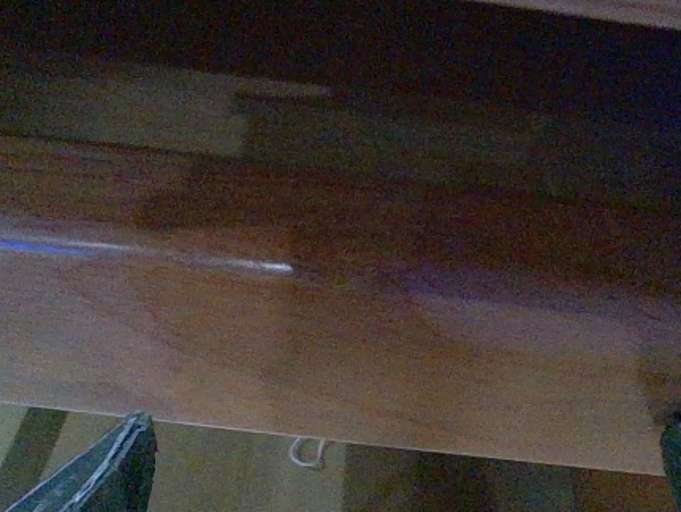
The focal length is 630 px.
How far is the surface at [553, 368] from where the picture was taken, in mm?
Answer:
96
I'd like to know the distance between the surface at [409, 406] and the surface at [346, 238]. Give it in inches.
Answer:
1.3
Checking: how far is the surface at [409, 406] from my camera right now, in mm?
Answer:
105
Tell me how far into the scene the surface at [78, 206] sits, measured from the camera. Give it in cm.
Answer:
9.2
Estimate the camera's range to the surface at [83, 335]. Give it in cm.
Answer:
10.1
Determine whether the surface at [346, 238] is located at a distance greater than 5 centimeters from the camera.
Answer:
yes
